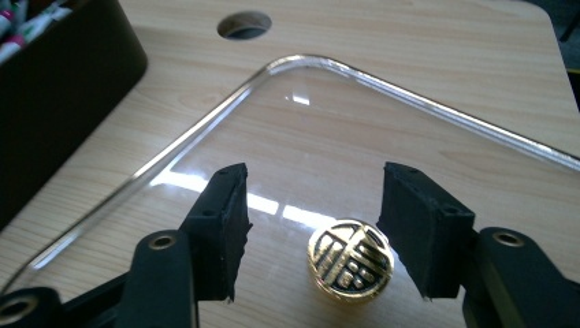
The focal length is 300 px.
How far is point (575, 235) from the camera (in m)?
0.14
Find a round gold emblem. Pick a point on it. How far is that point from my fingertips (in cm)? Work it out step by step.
Where the fingertips would meet: at (313, 181), depth ~ 11.2 cm
Round gold emblem: at (350, 258), depth ~ 12.8 cm
Forward = object depth - fingertip depth = 12.8 - 11.2 = 1.6 cm
Right of the fingertips ~ 1.8 cm
Down from the fingertips ~ 3.5 cm
Straight-line distance = sqrt(forward**2 + right**2 + down**2) = sqrt(1.6**2 + 1.8**2 + 3.5**2) = 4.2 cm
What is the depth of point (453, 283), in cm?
7.4
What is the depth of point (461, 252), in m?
0.07
